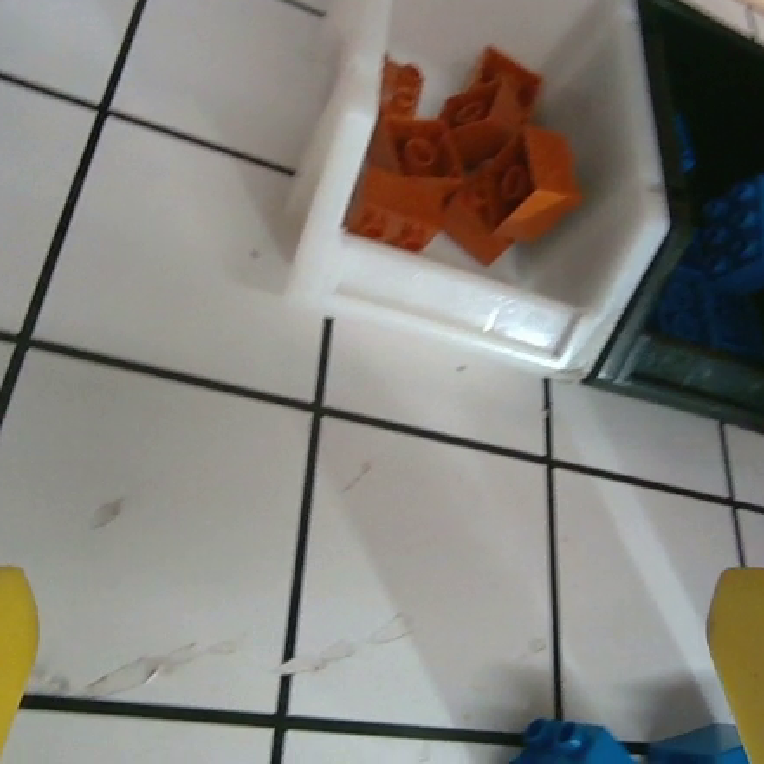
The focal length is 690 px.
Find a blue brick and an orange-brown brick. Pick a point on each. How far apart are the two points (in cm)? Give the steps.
Blue brick: pixel (742, 245), depth: about 30.5 cm
Orange-brown brick: pixel (485, 115), depth: about 30.8 cm
Difference across the image: about 12.9 cm
Depth difference = 30.8 - 30.5 = 0.3 cm
Straight-line distance = sqrt(difference across the image^2 + depth difference^2) = sqrt(12.9^2 + 0.3^2) = 12.9 cm
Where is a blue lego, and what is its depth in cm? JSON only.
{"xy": [589, 738], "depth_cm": 20.6}
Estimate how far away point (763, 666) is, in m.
0.083
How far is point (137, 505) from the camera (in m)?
0.210
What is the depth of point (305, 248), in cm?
22.0
